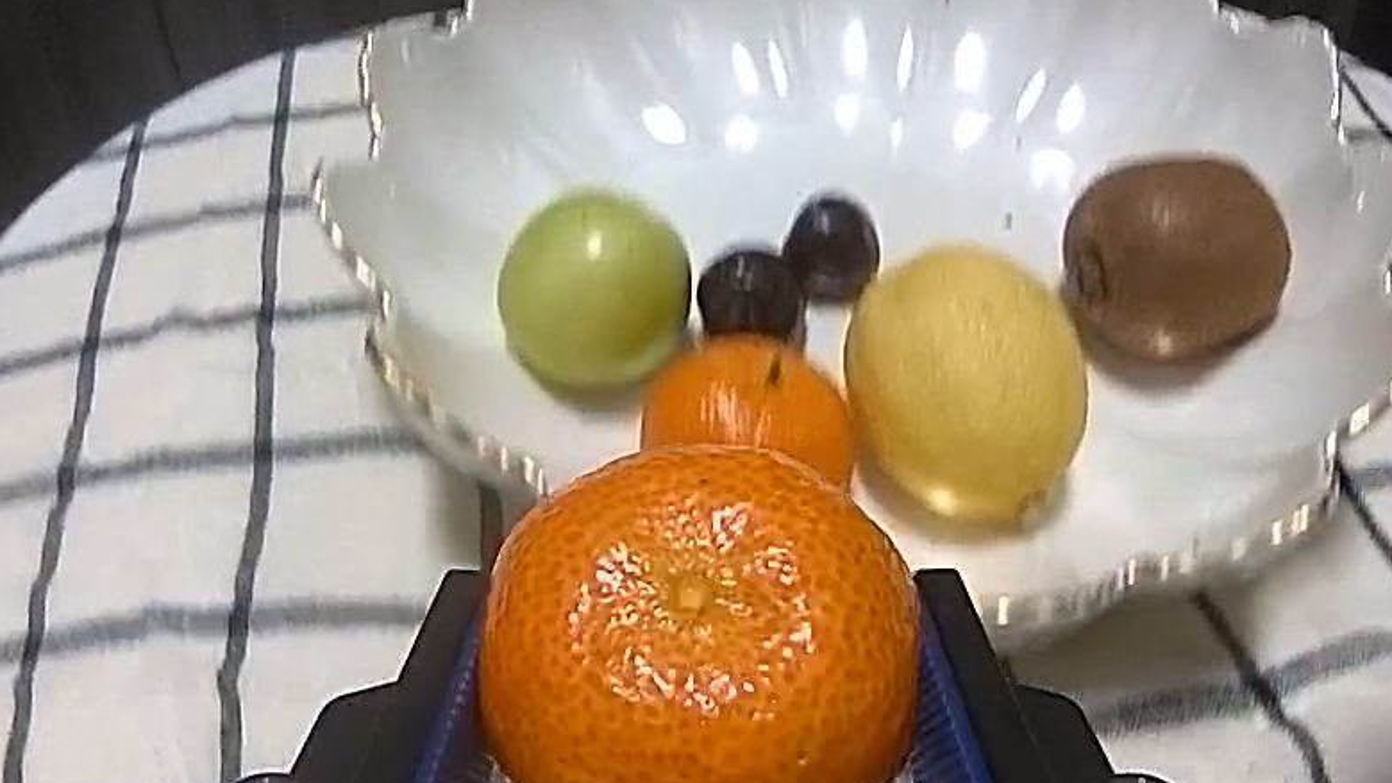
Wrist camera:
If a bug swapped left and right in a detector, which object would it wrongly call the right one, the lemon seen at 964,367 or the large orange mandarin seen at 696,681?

the large orange mandarin

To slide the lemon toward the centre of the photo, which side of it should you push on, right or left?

right

